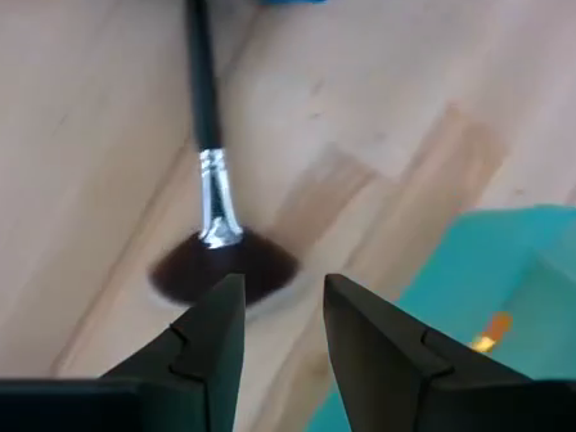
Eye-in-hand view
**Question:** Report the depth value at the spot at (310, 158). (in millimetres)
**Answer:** The depth is 208 mm.

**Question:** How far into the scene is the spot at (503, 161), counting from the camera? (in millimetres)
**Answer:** I'd estimate 227 mm.

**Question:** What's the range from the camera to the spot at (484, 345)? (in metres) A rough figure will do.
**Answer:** I'd say 0.24 m.

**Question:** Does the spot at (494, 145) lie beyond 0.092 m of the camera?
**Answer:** Yes

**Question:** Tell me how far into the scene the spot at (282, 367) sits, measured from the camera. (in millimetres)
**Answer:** Close to 222 mm.

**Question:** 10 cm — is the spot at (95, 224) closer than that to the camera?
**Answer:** No

